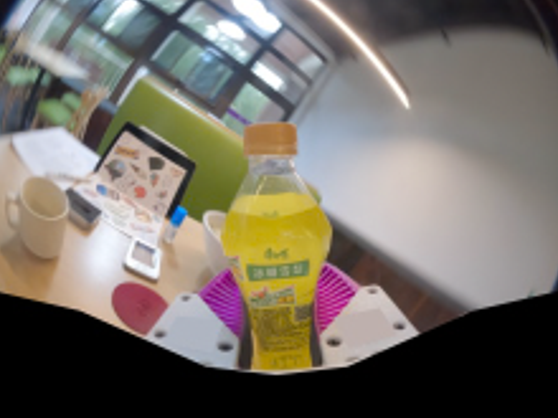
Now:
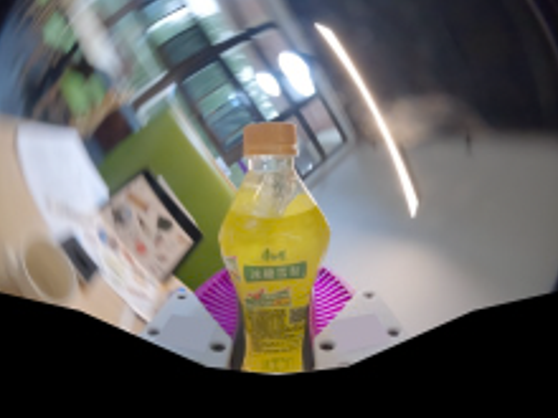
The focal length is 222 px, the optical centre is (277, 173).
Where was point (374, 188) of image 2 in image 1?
[363, 96]
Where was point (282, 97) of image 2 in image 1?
[250, 38]
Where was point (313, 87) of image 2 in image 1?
[277, 20]
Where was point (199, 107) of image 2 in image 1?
[173, 75]
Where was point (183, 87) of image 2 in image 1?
[153, 63]
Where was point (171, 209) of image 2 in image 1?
[160, 149]
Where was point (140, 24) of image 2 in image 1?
[94, 28]
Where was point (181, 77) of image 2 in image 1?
[147, 55]
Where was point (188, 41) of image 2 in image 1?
[143, 23]
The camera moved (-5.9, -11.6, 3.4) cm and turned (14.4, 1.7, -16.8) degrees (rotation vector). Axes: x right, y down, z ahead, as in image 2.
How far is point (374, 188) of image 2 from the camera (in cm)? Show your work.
In image 1: (363, 96)
Lens distortion: too large to triangulate
Depth: about 182.1 cm
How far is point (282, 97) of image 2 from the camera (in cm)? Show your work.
In image 1: (250, 38)
Lens distortion: too large to triangulate
Depth: about 265.9 cm
